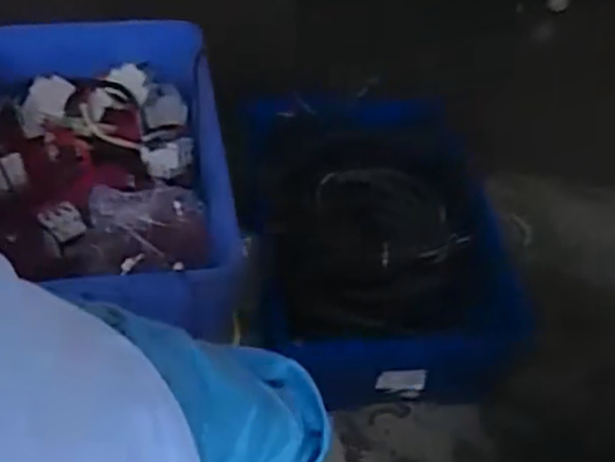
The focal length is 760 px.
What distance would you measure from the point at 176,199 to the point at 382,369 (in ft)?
1.415

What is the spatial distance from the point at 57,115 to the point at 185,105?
0.244 meters

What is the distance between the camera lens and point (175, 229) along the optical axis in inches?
47.33

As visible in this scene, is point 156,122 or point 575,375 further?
point 156,122

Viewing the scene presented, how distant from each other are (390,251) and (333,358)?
0.195 metres

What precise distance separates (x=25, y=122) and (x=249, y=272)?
1.664 ft

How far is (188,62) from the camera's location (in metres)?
1.412

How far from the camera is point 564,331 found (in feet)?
4.527

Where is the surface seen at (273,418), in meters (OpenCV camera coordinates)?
(-0.019, 0.102, 0.412)

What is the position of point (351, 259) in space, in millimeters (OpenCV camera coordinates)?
(71, 47, 1239)

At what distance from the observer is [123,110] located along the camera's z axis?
1.432 m

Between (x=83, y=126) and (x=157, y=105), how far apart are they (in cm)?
14.9

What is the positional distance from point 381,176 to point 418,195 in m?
0.076

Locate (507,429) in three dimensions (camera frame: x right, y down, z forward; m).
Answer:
(0.339, 0.338, 1.314)

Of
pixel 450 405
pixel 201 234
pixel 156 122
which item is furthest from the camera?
pixel 156 122

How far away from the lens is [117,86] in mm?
1405

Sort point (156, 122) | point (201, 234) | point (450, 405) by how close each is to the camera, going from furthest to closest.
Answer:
1. point (156, 122)
2. point (450, 405)
3. point (201, 234)

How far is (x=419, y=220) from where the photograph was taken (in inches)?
50.74

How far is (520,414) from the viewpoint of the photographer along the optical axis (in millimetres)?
1325

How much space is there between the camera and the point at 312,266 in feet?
4.073

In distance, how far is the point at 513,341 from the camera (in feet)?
4.065

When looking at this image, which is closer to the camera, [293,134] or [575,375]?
[575,375]

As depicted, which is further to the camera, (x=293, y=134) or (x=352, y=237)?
(x=293, y=134)
